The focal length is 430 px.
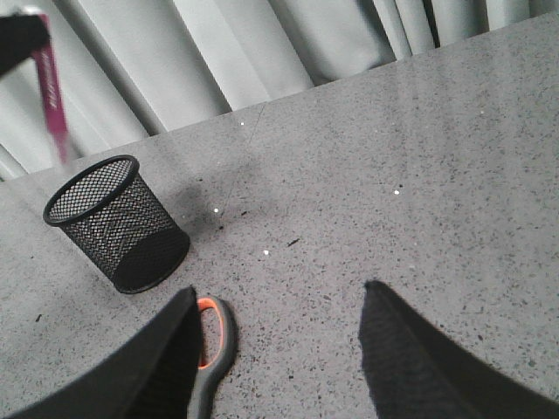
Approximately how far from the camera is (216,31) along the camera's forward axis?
55.9cm

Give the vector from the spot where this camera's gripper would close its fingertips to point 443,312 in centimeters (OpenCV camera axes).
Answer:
(9.5, 3.5, 13.9)

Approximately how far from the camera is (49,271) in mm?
480

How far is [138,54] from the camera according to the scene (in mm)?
595

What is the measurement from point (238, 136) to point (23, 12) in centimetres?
27.4

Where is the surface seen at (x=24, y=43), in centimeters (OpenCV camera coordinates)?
(-18.8, -11.4, 31.3)

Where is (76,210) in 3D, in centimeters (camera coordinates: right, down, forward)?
(-18.4, 0.9, 38.4)

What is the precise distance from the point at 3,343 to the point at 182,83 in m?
0.393

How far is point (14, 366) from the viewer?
0.376 metres

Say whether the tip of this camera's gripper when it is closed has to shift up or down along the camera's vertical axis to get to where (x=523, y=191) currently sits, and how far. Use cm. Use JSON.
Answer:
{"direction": "up", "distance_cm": 3.8}

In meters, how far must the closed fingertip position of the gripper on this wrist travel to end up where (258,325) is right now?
0.197

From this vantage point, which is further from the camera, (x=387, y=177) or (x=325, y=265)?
(x=387, y=177)

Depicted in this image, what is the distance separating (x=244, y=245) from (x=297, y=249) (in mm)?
56

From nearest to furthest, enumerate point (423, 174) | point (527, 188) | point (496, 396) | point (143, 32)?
1. point (496, 396)
2. point (527, 188)
3. point (423, 174)
4. point (143, 32)

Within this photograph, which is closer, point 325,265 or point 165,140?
point 325,265

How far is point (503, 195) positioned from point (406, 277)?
95 mm

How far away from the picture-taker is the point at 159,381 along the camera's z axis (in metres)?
0.077

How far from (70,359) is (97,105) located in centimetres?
42.4

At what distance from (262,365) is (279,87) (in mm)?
413

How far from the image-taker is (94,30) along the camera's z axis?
60.6cm

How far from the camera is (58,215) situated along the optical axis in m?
0.371

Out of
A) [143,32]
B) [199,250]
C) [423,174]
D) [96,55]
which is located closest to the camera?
[423,174]

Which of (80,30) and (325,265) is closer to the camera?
(325,265)

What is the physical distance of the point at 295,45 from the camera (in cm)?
58.9

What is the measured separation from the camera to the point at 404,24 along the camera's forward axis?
1.770ft

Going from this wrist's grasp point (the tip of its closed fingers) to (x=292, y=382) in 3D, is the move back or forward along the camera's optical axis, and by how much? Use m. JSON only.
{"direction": "forward", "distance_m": 0.142}

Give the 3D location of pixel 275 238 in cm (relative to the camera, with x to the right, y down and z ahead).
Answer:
(-0.6, 3.4, 37.2)
